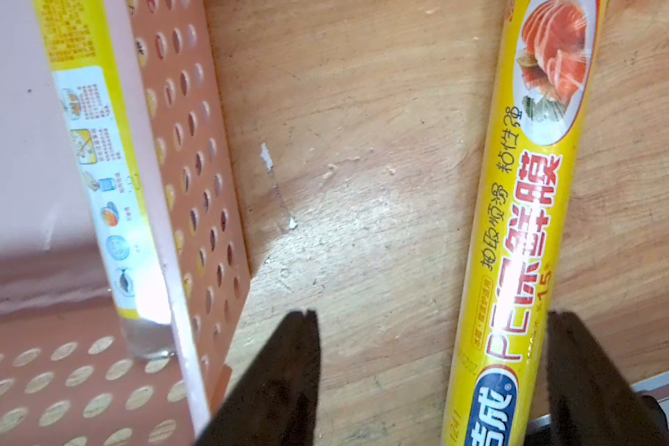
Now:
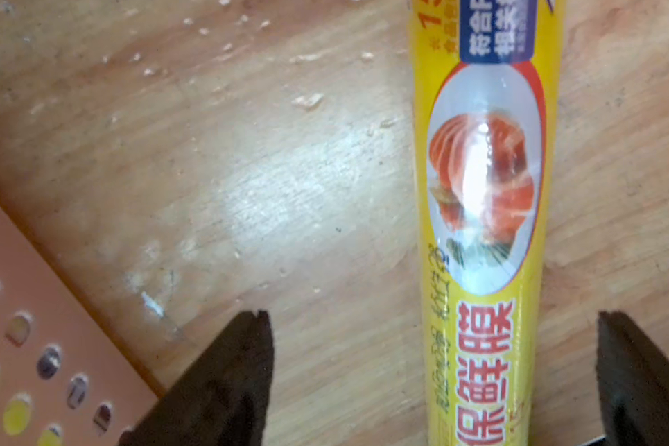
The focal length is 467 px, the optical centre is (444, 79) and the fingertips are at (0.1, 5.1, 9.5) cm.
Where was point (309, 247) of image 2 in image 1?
[397, 131]
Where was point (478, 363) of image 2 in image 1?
[527, 211]
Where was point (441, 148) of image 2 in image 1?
[531, 26]
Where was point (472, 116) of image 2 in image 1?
[558, 0]
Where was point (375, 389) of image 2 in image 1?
[412, 291]
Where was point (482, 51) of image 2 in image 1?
out of view
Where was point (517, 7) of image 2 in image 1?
out of view
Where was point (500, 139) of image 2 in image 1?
[572, 20]
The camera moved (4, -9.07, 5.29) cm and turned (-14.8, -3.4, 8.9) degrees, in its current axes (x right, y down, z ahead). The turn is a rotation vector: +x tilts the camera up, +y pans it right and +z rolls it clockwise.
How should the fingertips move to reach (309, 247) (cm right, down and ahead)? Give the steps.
Match in image 1: (397, 131)
Lens distortion: small
Without the rotation = (397, 131) rotated by (14.8, 3.4, -8.9) degrees = (424, 15)
Disparity in y = 15 − 247 = -232 px
Pixels from centre = 15 − 79 = -64 px
Depth = (focal length × move down − pixels from centre × move ahead) / disparity = (467 × (-9.07) − (-64) × 5.29) / (-232) = (-4235.69 − (-338.56)) / (-232) = -3897.13 / (-232) = 16.8 cm
Right of the camera ≈ -4.9 cm
Down from the camera ≈ 5.6 cm
Offset = (right, down, depth) − fingertips = (-4.9, 5.6, 16.8) − (0.1, 5.1, 9.5) = (-5.0, 0.5, 7.3) cm
If I closed now, would that point be between the fingertips? no
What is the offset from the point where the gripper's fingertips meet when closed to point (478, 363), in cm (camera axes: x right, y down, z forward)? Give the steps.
Match in image 1: (527, 211)
Lens distortion: small
Without the rotation = (527, 211) rotated by (14.8, 3.4, -8.9) degrees = (562, 72)
Disparity in y = 72 − 363 = -291 px
Pixels from centre = 72 − 79 = -7 px
Depth = (focal length × move down − pixels from centre × move ahead) / disparity = (467 × (-9.07) − (-7) × 5.29) / (-291) = (-4235.69 − (-37.03)) / (-291) = -4198.66 / (-291) = 14.4 cm
Right of the camera ≈ 1.0 cm
Down from the camera ≈ 8.2 cm
Offset = (right, down, depth) − fingertips = (1.0, 8.2, 14.4) − (0.1, 5.1, 9.5) = (0.9, 3.1, 4.9) cm
If I closed now, would that point be between the fingertips? no
